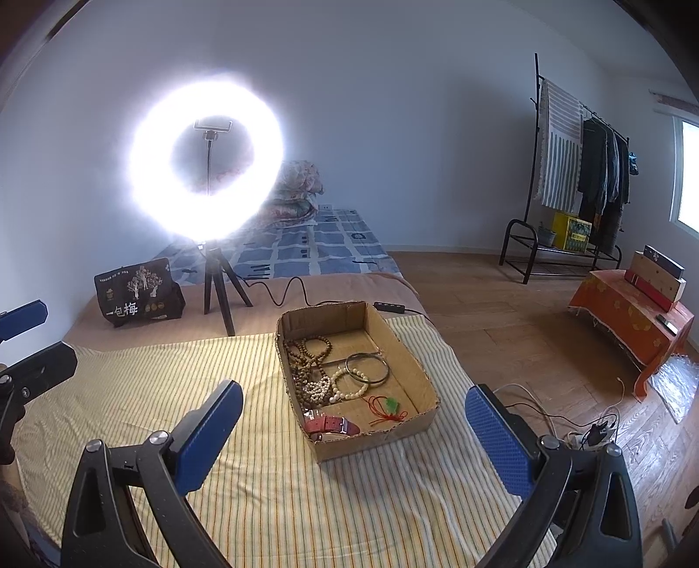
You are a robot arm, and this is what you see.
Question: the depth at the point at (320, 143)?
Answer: 147.0 cm

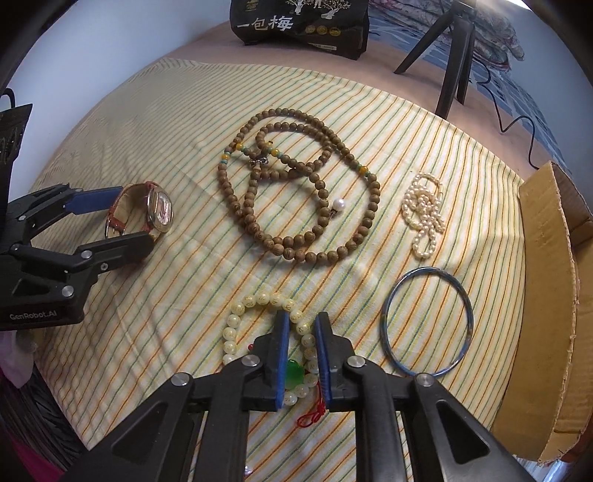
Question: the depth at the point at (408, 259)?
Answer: 13.0 cm

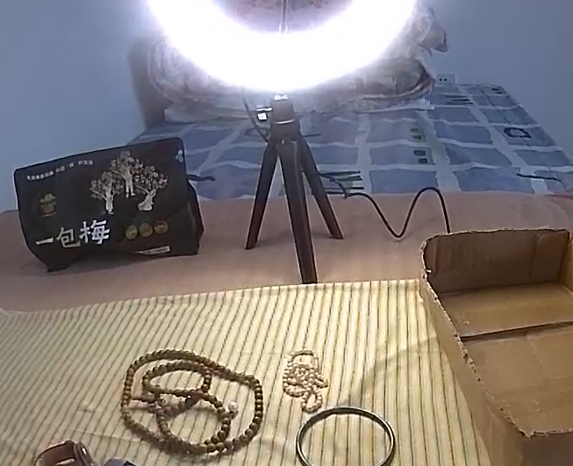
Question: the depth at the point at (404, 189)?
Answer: 81.8 cm

